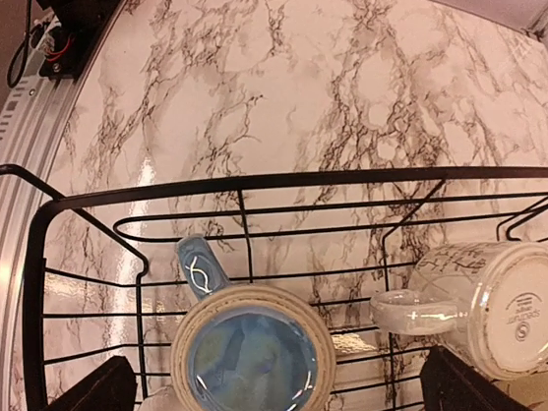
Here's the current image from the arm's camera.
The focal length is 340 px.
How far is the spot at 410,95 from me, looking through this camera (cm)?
Around 36.7 cm.

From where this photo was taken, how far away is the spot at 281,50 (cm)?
Around 37.9 cm.

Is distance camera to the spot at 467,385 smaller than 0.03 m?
Nope.

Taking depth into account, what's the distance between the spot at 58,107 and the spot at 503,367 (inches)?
Around 19.4 in.

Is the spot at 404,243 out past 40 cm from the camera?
Nope.

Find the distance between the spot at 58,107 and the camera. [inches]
Around 13.7 in.

